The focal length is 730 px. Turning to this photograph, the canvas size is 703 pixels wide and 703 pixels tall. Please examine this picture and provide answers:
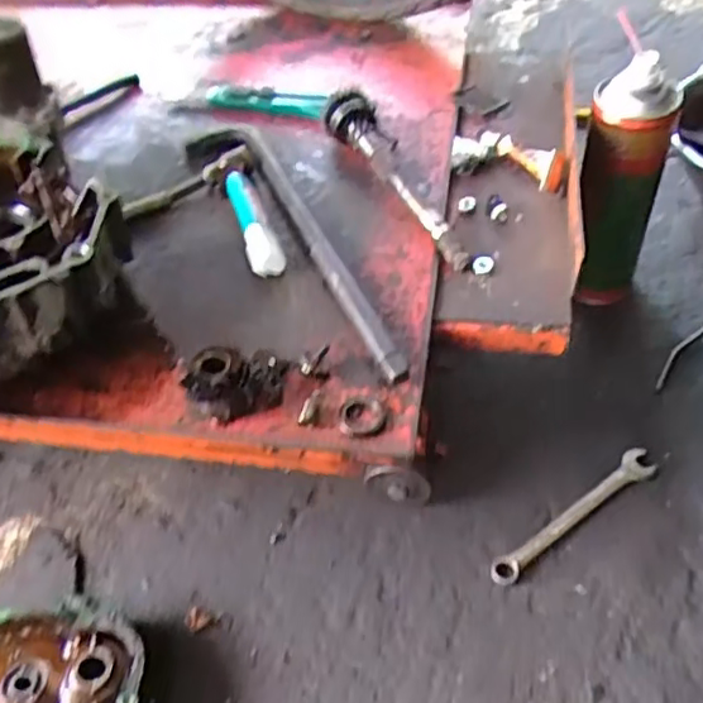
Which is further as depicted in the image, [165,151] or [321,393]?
[165,151]

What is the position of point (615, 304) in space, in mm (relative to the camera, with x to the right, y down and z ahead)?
(247, -44, 683)

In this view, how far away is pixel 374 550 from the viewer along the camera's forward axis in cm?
54.3

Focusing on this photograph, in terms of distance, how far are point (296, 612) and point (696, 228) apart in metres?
0.54

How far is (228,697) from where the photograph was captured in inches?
19.10

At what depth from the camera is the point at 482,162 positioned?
0.57m

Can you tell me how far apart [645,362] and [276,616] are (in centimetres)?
39.6

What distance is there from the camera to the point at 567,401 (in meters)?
0.64

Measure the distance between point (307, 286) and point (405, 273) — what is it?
0.219 ft

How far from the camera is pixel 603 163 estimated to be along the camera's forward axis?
0.57 m

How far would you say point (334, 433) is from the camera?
1.362 ft

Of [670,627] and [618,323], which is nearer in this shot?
[670,627]

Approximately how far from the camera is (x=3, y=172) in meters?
0.51

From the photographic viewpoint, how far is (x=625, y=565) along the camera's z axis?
1.707 ft

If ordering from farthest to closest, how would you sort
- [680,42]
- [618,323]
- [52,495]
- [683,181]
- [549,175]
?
[680,42] → [683,181] → [618,323] → [52,495] → [549,175]

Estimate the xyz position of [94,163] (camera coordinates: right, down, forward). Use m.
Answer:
(-0.216, -0.157, 0.610)

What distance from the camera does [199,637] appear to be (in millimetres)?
510

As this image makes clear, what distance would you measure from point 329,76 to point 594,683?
22.09 inches

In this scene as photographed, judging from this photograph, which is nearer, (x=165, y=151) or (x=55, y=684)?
(x=55, y=684)

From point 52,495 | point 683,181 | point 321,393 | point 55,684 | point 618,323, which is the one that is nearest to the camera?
point 321,393

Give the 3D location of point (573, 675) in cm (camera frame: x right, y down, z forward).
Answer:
(14.5, 21.2, 47.6)

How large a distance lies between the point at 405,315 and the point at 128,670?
287mm

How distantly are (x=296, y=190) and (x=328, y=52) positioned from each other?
21.8cm
